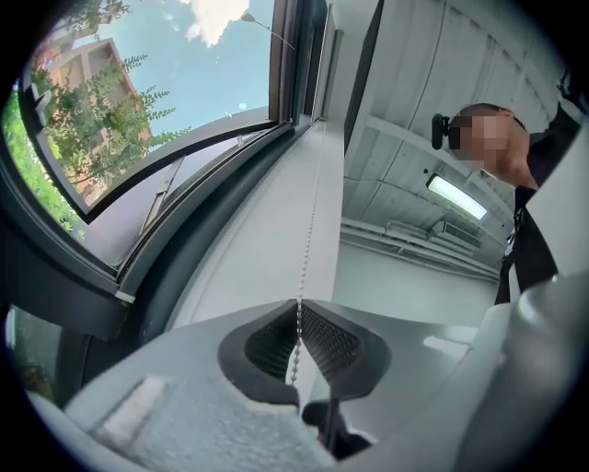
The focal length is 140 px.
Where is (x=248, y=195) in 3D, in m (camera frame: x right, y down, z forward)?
(-0.108, -0.094, 0.319)

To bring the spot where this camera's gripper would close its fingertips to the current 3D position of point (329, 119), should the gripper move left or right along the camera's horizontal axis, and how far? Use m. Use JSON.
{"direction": "right", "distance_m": 0.284}

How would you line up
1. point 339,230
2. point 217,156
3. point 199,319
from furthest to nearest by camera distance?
1. point 217,156
2. point 339,230
3. point 199,319

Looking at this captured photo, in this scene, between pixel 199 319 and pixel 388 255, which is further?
pixel 388 255

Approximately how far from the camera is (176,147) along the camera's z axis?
30.0cm

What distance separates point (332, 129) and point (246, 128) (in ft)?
2.15

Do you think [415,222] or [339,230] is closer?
[339,230]

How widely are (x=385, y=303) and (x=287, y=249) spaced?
206.8cm

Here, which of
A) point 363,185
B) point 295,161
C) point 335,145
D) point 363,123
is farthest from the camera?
point 363,185

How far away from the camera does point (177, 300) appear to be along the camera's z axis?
16.9 cm

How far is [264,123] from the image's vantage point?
0.47 m

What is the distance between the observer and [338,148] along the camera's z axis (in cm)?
55.6

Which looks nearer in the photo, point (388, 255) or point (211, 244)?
point (211, 244)

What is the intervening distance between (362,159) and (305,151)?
1.25 metres

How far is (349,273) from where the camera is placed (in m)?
1.81

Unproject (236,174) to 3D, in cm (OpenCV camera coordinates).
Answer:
(-13.5, -14.2, 30.0)

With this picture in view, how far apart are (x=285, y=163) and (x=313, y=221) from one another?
10.21 inches

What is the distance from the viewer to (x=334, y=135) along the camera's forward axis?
2.276 feet

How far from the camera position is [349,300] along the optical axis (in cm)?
162.4

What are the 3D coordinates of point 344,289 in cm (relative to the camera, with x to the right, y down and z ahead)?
(66.1, 72.0, 168.9)

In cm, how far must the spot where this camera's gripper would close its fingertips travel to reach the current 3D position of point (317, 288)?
10.5

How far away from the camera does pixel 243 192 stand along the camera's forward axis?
0.30m

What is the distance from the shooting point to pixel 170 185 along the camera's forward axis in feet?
0.81

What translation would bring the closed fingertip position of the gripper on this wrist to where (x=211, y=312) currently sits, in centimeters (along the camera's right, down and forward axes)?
(-13.0, 6.0, 6.2)

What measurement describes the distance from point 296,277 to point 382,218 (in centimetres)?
215.7

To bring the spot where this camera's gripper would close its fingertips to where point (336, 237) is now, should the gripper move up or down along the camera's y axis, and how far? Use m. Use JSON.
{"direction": "up", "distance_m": 0.049}

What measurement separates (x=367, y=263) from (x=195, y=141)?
87.50 inches
